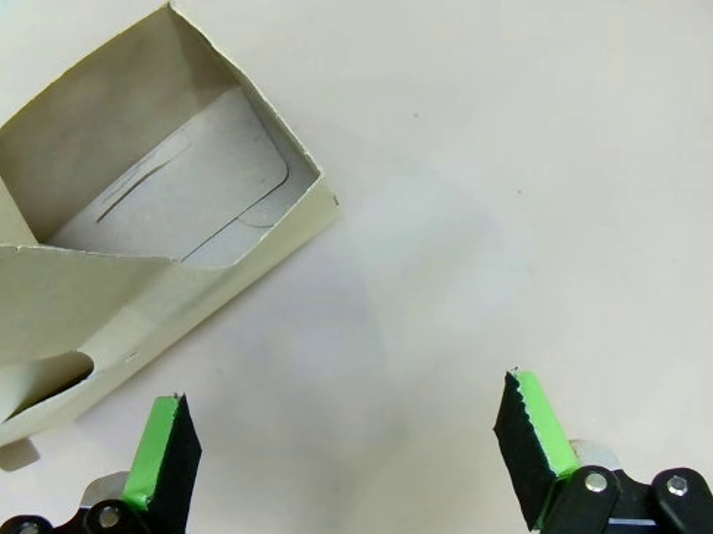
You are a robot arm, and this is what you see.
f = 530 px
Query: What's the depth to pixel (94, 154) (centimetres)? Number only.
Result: 21.3
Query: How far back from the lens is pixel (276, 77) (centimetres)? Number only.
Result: 24.6
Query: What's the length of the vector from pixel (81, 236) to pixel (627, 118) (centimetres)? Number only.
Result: 28.2
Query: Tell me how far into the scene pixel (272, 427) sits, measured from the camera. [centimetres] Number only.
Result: 23.6
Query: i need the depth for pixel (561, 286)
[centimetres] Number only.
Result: 23.2
